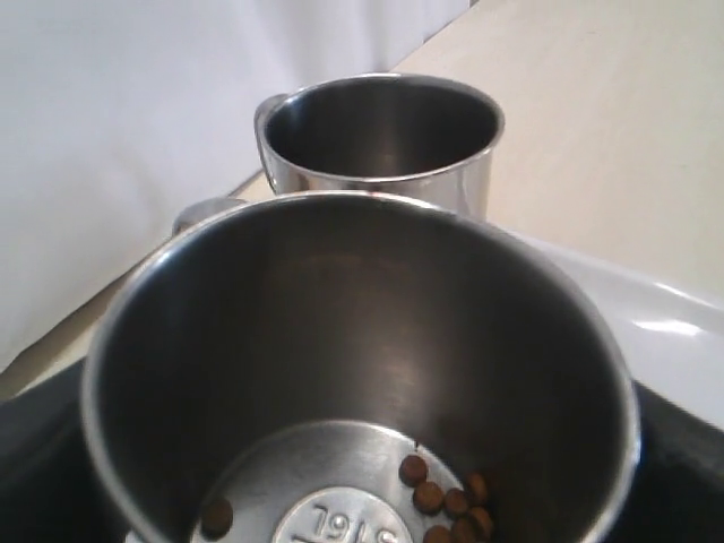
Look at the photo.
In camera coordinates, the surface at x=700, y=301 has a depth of 21 centimeters.
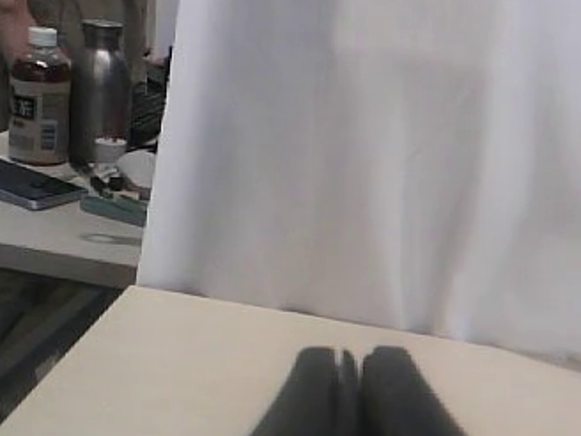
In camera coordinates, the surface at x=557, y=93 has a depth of 62 centimeters.
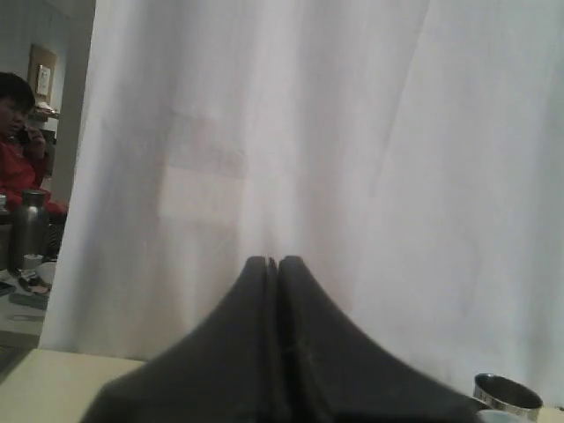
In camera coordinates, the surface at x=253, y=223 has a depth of 63 centimeters.
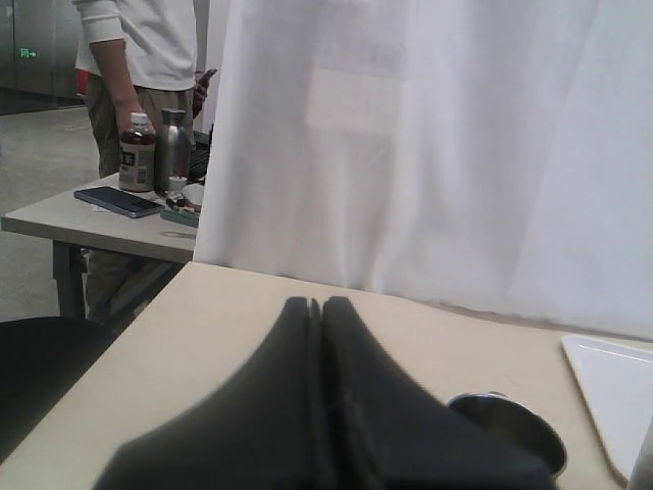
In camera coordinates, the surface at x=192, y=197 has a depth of 100 centimeters.
